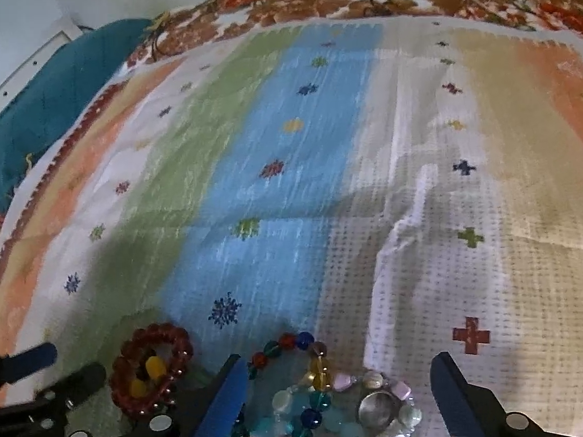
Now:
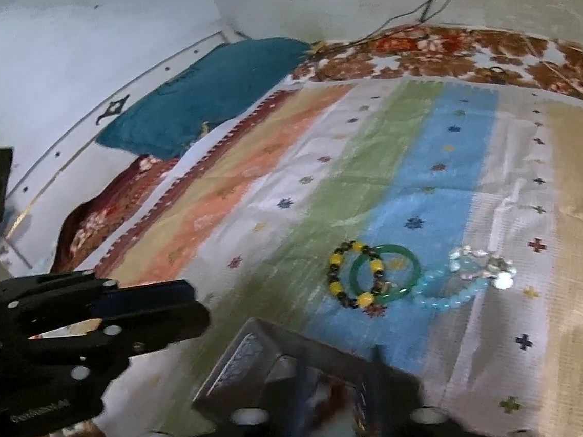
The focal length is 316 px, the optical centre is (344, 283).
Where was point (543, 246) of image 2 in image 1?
[484, 336]
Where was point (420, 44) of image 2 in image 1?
out of view
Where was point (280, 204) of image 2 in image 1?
[68, 287]
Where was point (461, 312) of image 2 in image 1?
out of view
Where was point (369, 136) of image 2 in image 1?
[179, 133]
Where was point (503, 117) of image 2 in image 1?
[389, 58]
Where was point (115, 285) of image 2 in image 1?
moved
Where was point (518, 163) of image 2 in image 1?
[420, 134]
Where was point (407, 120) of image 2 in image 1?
[236, 92]
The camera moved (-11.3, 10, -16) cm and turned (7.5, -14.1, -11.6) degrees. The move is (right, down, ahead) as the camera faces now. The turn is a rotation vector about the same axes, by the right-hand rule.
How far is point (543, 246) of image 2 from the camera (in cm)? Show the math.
In image 1: (484, 336)
Lens distortion: too large to triangulate
Estimated depth ≈ 28.3 cm
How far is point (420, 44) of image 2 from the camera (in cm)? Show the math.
In image 1: out of view, so can't triangulate
Estimated depth ≈ 71.4 cm
